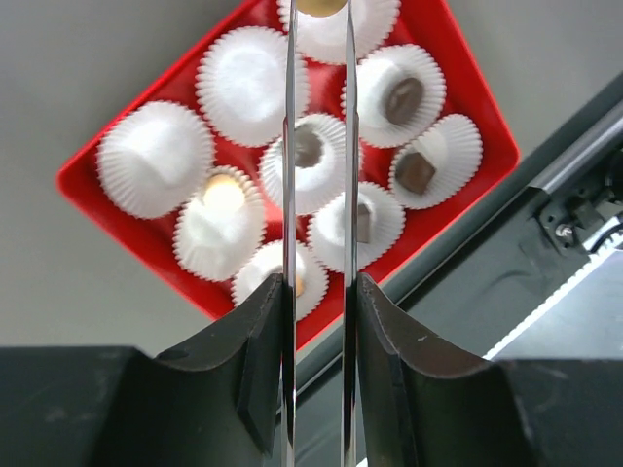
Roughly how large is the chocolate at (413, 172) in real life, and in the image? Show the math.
Real span ≈ 3.0 cm
Edges: (405, 188), (423, 156)
Span in the image = sqrt((423 - 405)^2 + (188 - 156)^2) = 37 px
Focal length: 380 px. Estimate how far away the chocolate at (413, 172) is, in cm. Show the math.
Depth = focal length * real span / span in the image = 380 * 3.0 / 37 = 30.8 cm
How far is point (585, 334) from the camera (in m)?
0.45
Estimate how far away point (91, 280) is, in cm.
29.5
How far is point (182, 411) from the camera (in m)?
0.04
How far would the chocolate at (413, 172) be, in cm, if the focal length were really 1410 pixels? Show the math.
Depth = focal length * real span / span in the image = 1410 * 3.0 / 37 = 114.3 cm
